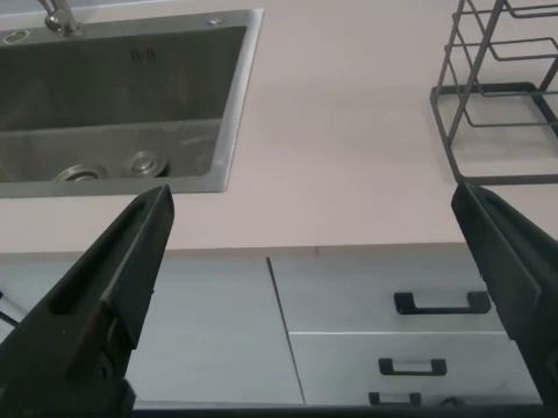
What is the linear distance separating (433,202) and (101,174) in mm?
531

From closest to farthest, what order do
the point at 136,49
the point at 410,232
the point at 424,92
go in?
1. the point at 410,232
2. the point at 424,92
3. the point at 136,49

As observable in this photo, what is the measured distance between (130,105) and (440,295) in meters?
0.596

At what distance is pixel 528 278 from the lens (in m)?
0.086

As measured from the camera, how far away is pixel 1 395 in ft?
0.202

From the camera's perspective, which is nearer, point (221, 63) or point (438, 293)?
point (438, 293)

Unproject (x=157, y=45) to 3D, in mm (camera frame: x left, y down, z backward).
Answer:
(193, -259, -600)

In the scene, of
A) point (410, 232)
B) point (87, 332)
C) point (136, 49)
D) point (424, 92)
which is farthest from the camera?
point (136, 49)

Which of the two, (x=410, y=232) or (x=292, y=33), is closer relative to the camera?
(x=410, y=232)

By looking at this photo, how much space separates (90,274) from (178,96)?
0.629 meters

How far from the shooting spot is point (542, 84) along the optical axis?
38.8 centimetres

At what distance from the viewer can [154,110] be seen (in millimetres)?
687

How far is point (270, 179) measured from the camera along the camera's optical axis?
1.103 feet

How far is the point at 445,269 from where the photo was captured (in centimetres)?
34.5

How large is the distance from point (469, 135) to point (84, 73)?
61.2 centimetres

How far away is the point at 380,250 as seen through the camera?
0.288m

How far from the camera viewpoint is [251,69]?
45.8 centimetres

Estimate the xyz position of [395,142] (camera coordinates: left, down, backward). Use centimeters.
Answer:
(-11.0, -6.3, -35.3)

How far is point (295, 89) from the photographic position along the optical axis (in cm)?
42.1

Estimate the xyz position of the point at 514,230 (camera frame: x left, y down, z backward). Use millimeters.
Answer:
(-62, 6, -97)

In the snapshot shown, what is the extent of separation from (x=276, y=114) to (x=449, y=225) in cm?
20.7

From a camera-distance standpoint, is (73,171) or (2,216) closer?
(2,216)

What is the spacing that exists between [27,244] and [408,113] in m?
0.373
